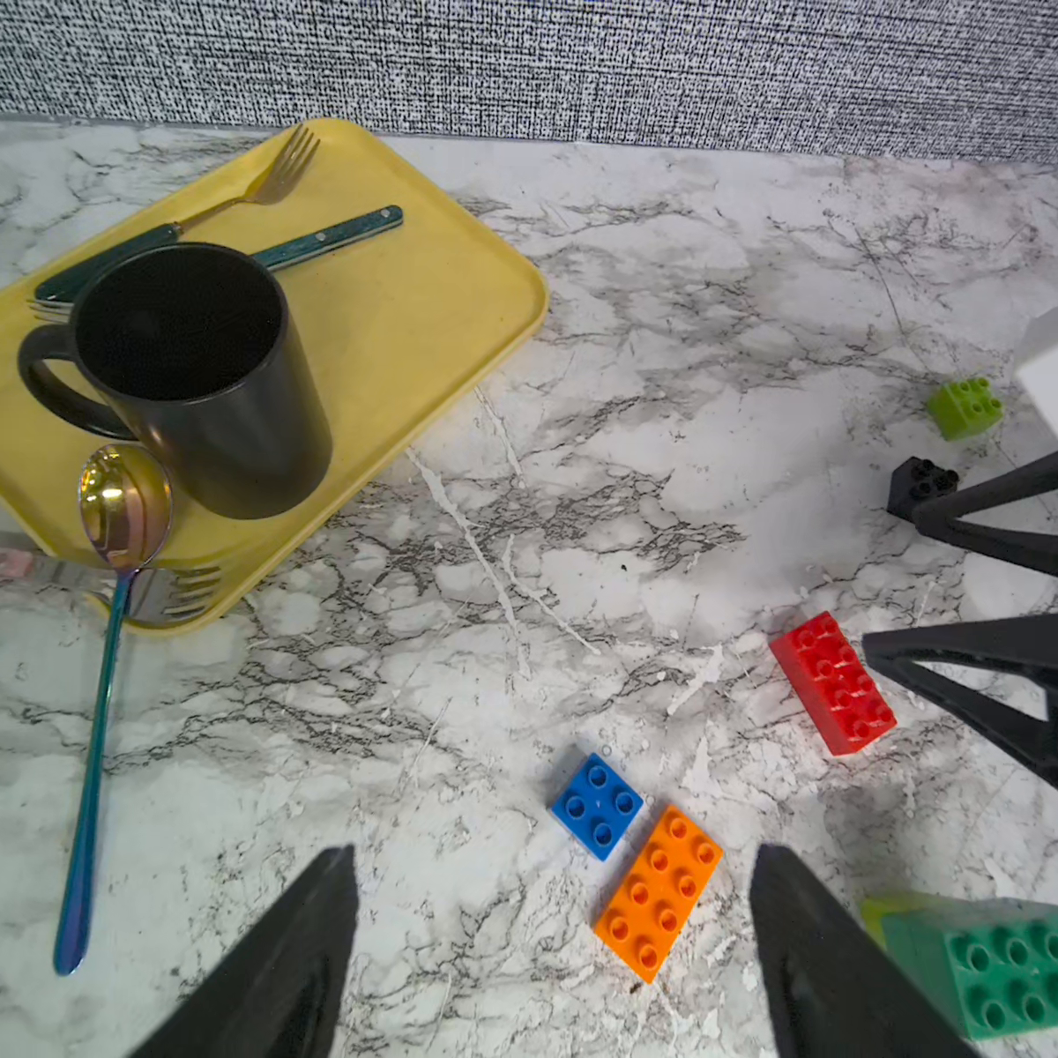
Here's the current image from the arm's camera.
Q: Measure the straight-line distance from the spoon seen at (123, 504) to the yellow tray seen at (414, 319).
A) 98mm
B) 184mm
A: B
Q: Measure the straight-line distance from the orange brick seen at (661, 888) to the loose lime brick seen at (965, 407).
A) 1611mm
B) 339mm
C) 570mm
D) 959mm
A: B
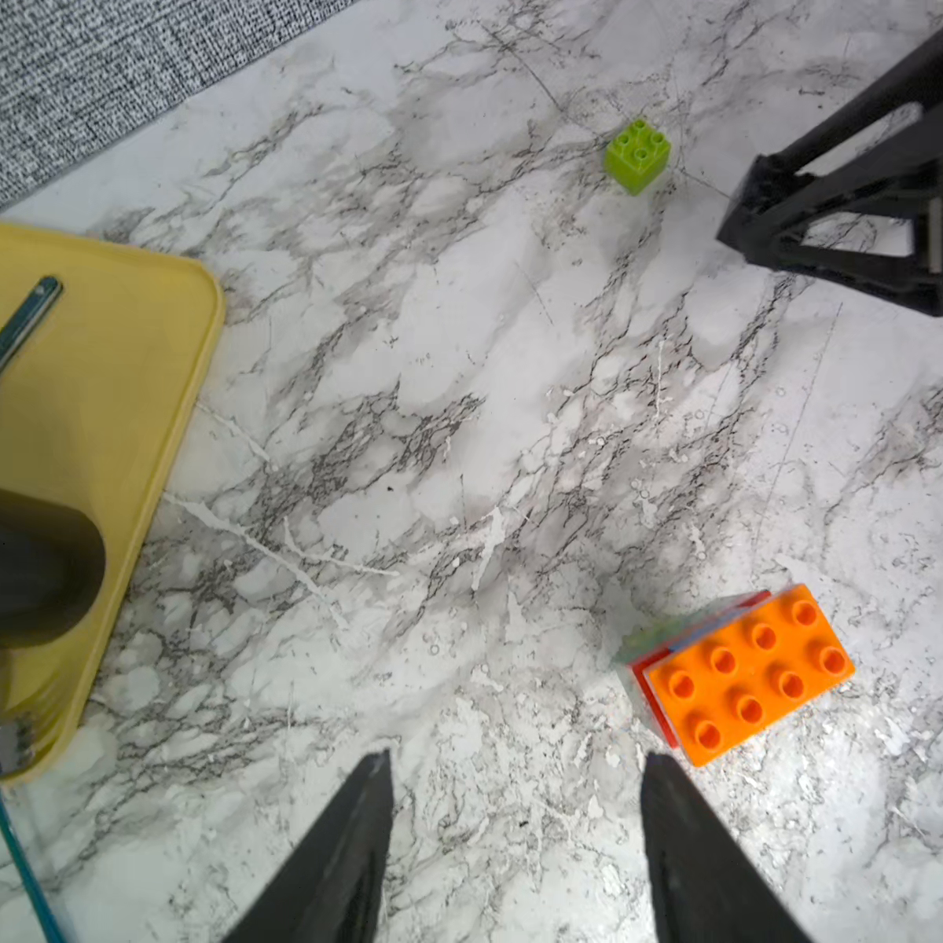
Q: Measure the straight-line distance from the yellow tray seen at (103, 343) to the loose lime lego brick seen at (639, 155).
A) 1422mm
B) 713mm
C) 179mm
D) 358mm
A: D
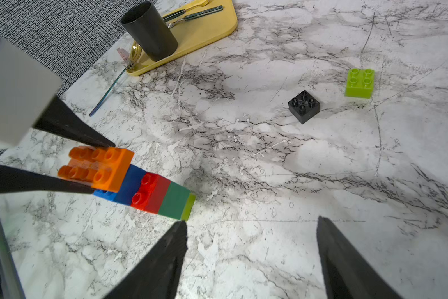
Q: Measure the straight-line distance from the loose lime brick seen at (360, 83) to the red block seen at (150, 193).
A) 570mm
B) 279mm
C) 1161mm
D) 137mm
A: B
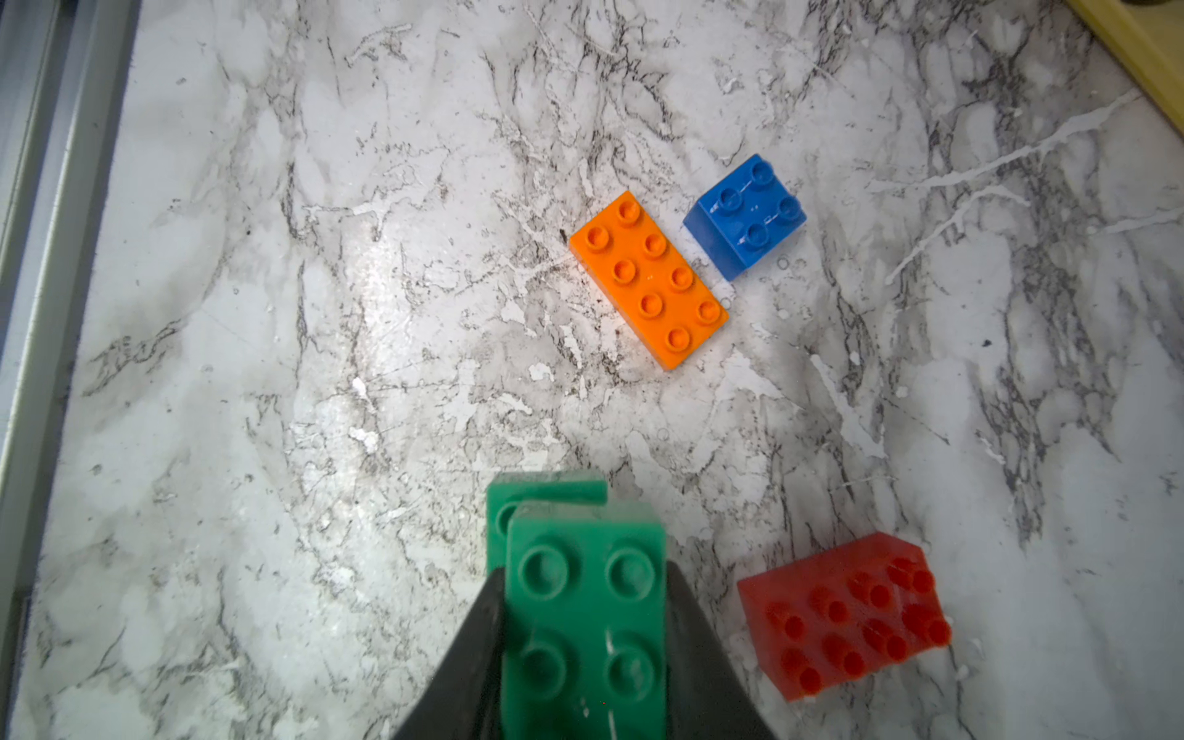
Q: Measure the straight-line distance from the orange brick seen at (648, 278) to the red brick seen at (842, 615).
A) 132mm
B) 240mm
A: A
